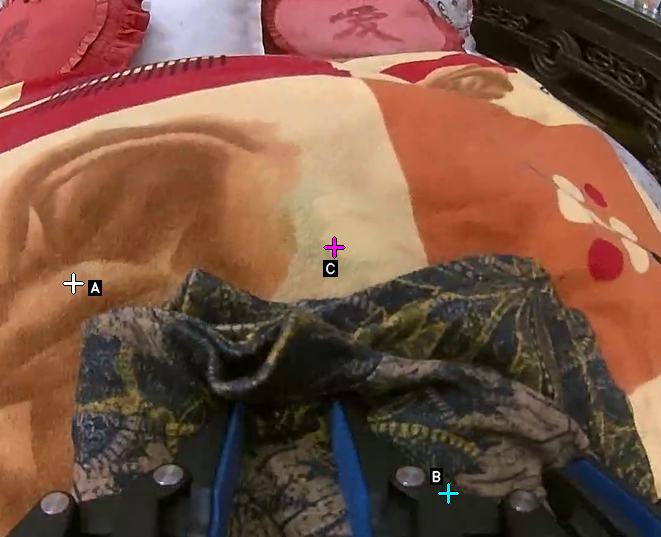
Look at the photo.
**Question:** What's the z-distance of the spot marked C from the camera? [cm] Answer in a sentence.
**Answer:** It's roughly 13.6 cm from the lens.

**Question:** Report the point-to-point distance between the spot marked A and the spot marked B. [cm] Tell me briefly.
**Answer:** Roughly 13.3 cm.

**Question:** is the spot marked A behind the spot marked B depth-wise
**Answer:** Yep.

